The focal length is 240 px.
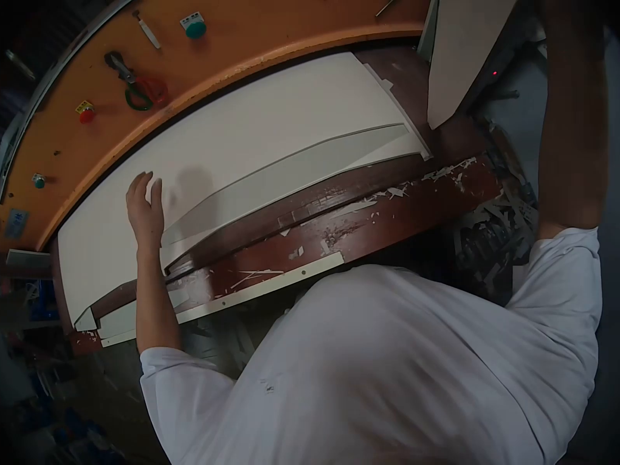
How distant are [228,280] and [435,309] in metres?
0.393

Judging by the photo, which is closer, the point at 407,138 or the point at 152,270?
the point at 152,270

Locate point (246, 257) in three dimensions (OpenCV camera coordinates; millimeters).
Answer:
(-129, 49, 469)

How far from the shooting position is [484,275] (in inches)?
29.46

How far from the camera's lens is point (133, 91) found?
342 mm

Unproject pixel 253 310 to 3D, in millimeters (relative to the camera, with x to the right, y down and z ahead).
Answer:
(-348, 475, 1381)

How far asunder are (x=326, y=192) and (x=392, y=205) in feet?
0.435

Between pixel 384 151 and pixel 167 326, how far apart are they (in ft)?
1.661

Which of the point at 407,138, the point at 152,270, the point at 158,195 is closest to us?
the point at 152,270

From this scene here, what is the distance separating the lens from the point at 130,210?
34.7cm

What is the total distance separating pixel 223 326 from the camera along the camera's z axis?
4.669 ft

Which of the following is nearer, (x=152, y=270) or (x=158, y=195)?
(x=152, y=270)

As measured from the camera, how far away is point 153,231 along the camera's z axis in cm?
35.5

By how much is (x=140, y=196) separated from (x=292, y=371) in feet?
1.266

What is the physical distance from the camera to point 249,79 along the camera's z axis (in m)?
0.463

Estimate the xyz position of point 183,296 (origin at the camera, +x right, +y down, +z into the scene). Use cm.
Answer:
(-29.1, 14.3, 47.8)

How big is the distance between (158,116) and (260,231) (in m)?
0.391

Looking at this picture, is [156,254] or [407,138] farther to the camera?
[407,138]

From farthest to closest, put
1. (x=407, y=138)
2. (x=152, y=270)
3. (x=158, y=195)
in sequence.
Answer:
(x=407, y=138)
(x=158, y=195)
(x=152, y=270)

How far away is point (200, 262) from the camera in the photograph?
0.460 metres

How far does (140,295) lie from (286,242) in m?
0.294

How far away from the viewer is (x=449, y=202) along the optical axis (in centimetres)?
43.7

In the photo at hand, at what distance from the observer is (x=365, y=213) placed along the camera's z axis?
0.454 m
